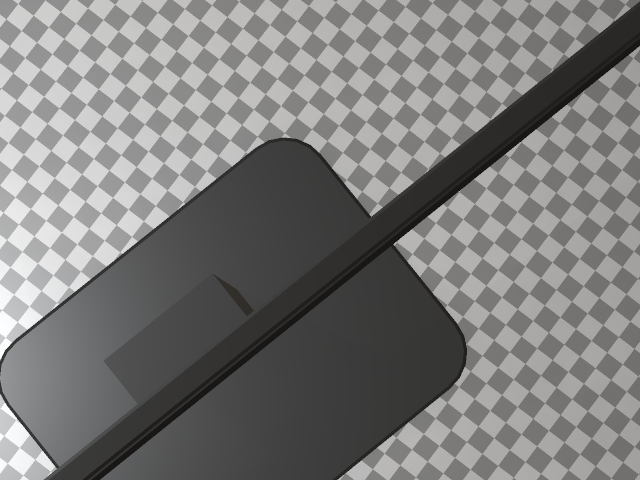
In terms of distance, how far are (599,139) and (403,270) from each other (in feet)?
0.435

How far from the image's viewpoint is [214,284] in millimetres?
700

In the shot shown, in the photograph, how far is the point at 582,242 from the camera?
0.984m

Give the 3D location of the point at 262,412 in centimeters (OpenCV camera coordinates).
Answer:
(-3.1, 9.4, 96.7)

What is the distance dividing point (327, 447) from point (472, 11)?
255mm

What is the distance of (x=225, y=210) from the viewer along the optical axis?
97.2 cm

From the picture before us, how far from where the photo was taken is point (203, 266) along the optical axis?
38.21 inches

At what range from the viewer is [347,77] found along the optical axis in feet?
3.238

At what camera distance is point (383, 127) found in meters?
0.986

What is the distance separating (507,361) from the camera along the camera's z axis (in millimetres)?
980

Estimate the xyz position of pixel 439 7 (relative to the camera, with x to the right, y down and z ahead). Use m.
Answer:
(0.067, -0.130, 0.989)

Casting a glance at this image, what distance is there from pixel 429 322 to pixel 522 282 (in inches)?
2.27

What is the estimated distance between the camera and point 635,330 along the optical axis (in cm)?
98.1

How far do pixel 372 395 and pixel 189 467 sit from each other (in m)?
0.107

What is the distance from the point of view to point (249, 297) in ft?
3.182

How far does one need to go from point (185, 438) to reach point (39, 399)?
82 millimetres

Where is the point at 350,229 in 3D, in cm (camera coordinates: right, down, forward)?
(1.7, -0.6, 97.2)

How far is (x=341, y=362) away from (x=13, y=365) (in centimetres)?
17.9
